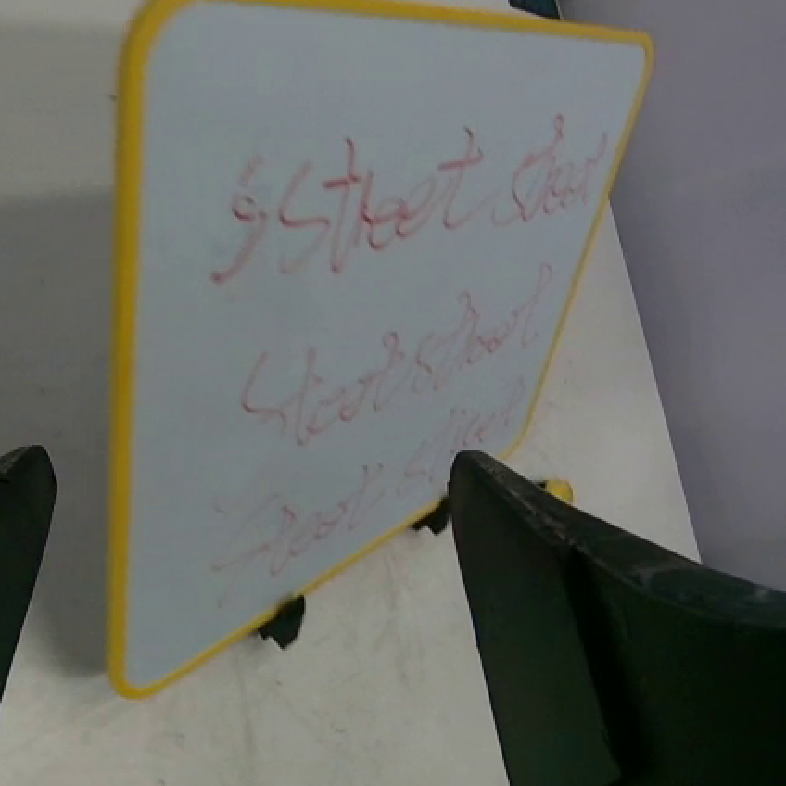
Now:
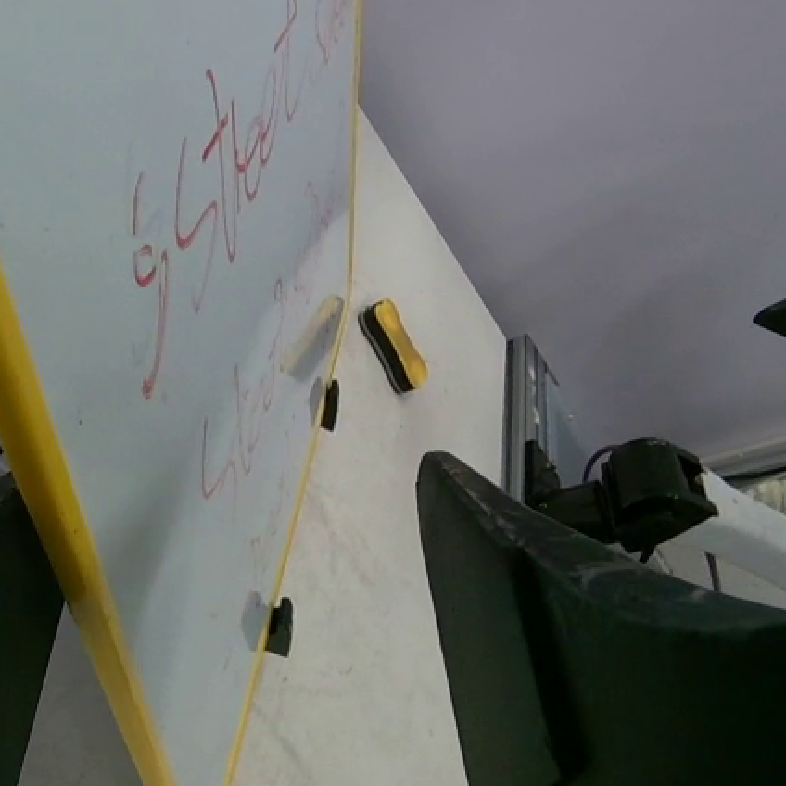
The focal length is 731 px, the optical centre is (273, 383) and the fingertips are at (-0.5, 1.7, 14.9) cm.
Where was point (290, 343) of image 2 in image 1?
[394, 399]
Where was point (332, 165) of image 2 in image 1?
[515, 309]
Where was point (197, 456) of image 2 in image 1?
[247, 369]
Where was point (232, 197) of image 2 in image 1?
[350, 231]
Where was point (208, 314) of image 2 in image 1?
[294, 284]
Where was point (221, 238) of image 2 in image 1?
[327, 247]
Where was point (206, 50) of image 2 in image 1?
[353, 125]
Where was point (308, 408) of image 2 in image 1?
[406, 484]
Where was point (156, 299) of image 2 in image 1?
[246, 233]
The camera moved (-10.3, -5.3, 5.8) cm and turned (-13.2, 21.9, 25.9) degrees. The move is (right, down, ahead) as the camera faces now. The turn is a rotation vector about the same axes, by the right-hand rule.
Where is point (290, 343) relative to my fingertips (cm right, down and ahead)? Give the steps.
In image 1: (394, 399)
Lens distortion: small
With the camera's turn undone = (394, 399) rotated by (13.2, -21.9, -25.9) degrees = (74, 239)
Parallax in x = 74 - 290 = -216 px
Pixels from centre = 74 - 273 = -199 px
Depth = (focal length · move right - pixels from centre · move ahead) / parallax = (731 · (-10.3) - (-199) · 5.8) / (-216) = (-7529.3 - (-1154.2)) / (-216) = -6375.1 / (-216) = 29.5 cm
Right of the camera = (x - centre x) · depth / focal length = (290 - 273) · 29.5 / 731 = 0.7 cm
Down from the camera = (y - centre y) · depth / focal length = (343 - 383) · 29.5 / 731 = -1.6 cm
Offset = (right, down, depth) - fingertips = (0.7, -1.6, 29.5) - (-0.5, 1.7, 14.9) = (1.2, -3.3, 14.6) cm
Is that point where the fingertips would close? no
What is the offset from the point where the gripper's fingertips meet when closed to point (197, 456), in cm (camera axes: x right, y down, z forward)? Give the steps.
In image 1: (247, 369)
Lens distortion: small
With the camera's turn undone = (247, 369) rotated by (13.2, -21.9, -25.9) degrees = (-93, 274)
Parallax in x = -93 - 197 = -290 px
Pixels from centre = -93 - 273 = -366 px
Depth = (focal length · move right - pixels from centre · move ahead) / parallax = (731 · (-10.3) - (-366) · 5.8) / (-290) = (-7529.3 - (-2122.8)) / (-290) = -5406.5 / (-290) = 18.6 cm
Right of the camera = (x - centre x) · depth / focal length = (197 - 273) · 18.6 / 731 = -1.9 cm
Down from the camera = (y - centre y) · depth / focal length = (456 - 383) · 18.6 / 731 = 1.9 cm
Offset = (right, down, depth) - fingertips = (-1.9, 1.9, 18.6) - (-0.5, 1.7, 14.9) = (-1.4, 0.2, 3.7) cm
Is that point where the fingertips would close? no
